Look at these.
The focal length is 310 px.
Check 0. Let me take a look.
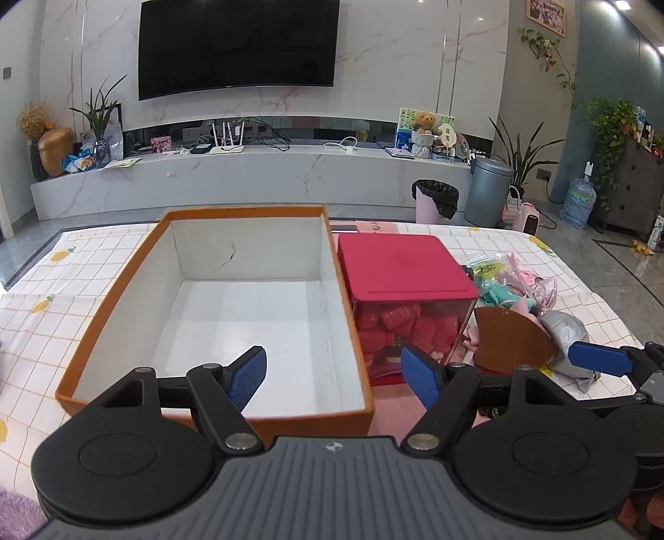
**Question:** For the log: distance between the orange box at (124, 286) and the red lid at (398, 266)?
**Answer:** 0.260 meters.

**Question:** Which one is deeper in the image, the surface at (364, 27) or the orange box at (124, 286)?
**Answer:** The surface at (364, 27).

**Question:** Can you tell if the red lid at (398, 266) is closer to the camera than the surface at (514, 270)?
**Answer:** Yes.

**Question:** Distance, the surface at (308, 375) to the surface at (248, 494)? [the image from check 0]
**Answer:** 0.266 meters.

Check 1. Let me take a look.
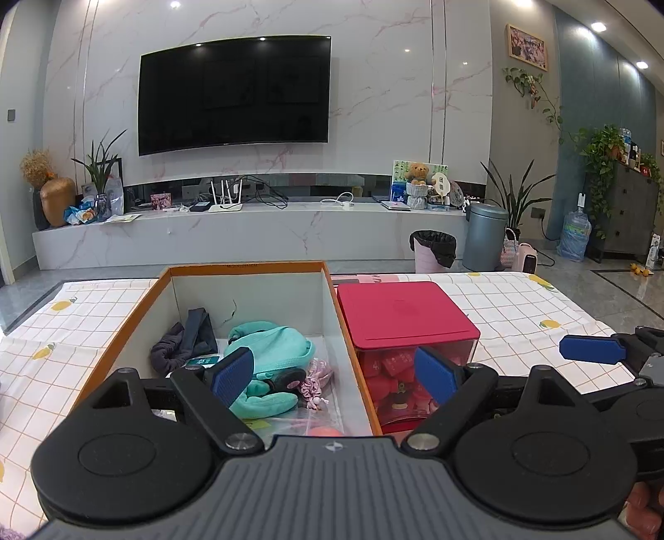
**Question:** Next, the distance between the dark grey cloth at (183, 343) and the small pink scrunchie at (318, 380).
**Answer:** 0.163 meters.

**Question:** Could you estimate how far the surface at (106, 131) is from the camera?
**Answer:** 1.481 meters.

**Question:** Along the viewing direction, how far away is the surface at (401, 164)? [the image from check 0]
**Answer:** 1.650 meters.

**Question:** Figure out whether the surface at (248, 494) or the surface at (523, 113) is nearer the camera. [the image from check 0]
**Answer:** The surface at (248, 494).

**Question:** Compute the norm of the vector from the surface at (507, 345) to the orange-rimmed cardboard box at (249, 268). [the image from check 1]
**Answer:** 0.392 meters.

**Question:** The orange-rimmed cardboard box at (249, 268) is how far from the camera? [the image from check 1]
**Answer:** 0.384 meters.

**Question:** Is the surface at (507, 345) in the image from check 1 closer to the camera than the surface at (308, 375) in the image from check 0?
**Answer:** No.

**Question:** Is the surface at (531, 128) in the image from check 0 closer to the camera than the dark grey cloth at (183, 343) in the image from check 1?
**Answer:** No.

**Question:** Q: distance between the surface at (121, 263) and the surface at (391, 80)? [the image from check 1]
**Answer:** 2.041 meters.

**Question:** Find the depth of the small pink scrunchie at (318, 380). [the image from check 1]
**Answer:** 0.301 meters.

